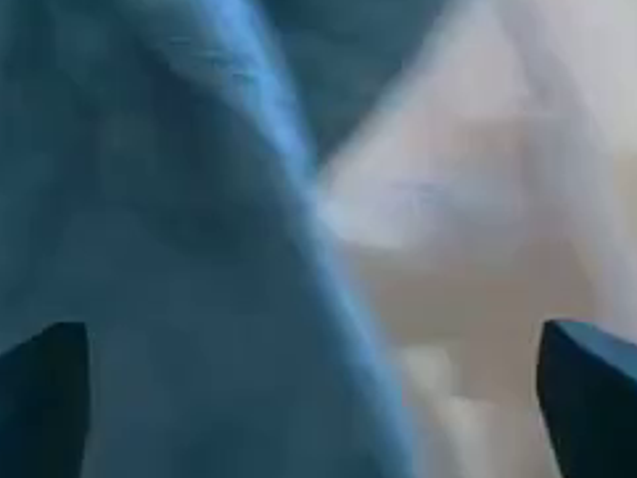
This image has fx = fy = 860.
Operator: What's the distance to point x=426, y=136 from the camera position? Use centimetres. Don't use digits.
Robot: twenty-nine centimetres
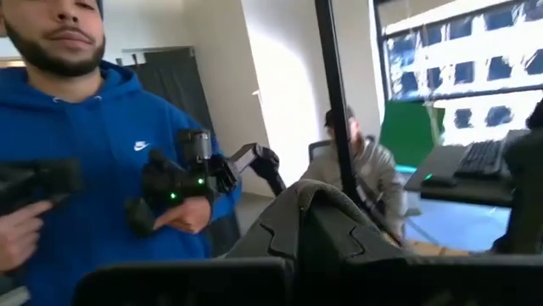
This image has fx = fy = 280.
Operator: What's the distance to point x=506, y=193 from the camera position? Use centimetres. Don't use digits.
Robot: ninety-nine centimetres
